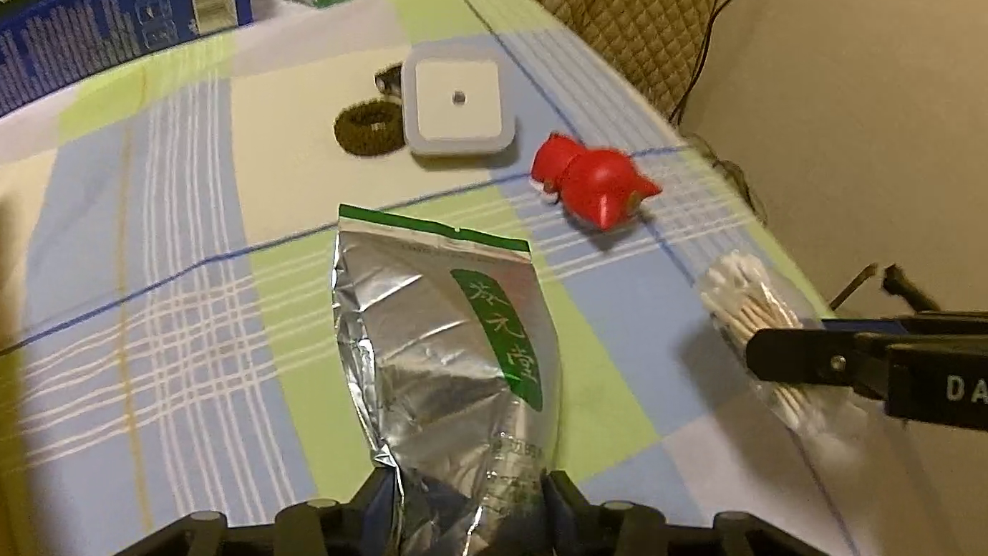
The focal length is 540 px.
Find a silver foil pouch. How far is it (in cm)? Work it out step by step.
Pixel: (444, 329)
Endpoints: (359, 417), (557, 409)
Apparent size = sqrt((557 - 359)**2 + (417 - 409)**2) = 198 px
Actual size ~ 5.4 cm
Depth = focal length * actual size / apparent size = 540 * 5.4 / 198 = 14.7 cm
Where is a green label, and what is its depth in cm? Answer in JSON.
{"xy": [508, 339], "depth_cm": 15.0}
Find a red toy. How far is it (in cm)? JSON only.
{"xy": [600, 184], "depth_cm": 26.5}
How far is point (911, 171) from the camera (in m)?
0.54
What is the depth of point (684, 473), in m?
0.23
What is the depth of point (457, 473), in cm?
13.1
